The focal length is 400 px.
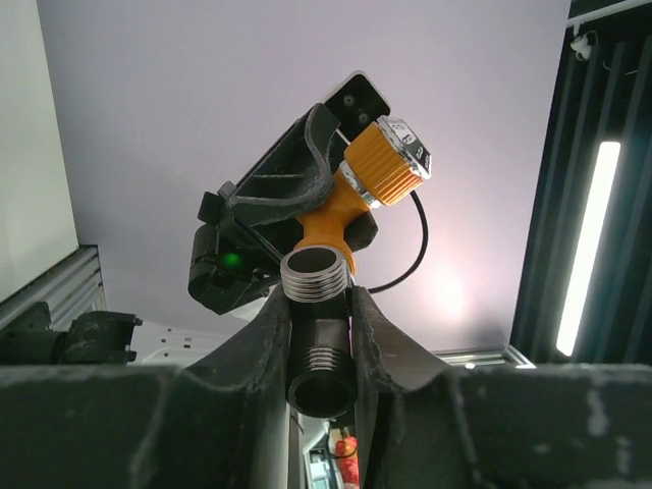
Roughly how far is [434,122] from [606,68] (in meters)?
1.677

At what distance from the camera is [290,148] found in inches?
10.21

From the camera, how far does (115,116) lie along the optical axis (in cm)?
68.9

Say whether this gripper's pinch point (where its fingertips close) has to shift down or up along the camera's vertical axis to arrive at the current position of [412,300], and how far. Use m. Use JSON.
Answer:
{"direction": "down", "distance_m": 0.105}

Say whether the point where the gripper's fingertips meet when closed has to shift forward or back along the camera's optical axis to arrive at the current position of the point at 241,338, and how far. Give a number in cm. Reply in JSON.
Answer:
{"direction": "back", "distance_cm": 5.5}

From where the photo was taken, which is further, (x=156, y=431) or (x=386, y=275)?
(x=386, y=275)

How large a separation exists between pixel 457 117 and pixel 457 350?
53.8cm

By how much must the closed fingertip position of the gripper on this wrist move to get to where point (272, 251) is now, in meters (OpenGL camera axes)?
(-0.034, 0.015, -0.108)

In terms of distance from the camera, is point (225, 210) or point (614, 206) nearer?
point (225, 210)

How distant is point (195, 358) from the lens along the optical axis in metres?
0.495

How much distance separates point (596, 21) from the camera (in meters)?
1.844

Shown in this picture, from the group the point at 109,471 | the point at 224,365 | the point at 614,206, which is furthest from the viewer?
the point at 614,206

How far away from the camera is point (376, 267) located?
0.860 m

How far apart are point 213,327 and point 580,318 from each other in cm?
181.1

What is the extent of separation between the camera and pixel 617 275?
5.798 feet

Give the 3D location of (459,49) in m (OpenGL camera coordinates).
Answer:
(0.248, 0.370, -0.743)

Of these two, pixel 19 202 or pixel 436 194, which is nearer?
pixel 19 202

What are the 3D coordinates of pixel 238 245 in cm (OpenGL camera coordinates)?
(-7.8, 0.0, -34.5)

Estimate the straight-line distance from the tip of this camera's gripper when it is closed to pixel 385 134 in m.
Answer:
0.082

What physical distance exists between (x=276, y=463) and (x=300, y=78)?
29.10 inches

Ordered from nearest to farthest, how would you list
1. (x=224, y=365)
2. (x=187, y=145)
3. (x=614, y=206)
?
(x=224, y=365), (x=187, y=145), (x=614, y=206)

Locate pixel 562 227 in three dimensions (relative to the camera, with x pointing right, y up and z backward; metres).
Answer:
(1.211, 0.091, -2.036)

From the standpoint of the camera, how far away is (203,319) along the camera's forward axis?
0.830m

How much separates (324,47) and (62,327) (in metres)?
0.644

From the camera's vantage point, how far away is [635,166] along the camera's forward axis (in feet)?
5.524

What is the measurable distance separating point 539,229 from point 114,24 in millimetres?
2127

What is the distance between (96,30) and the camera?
64.6 centimetres
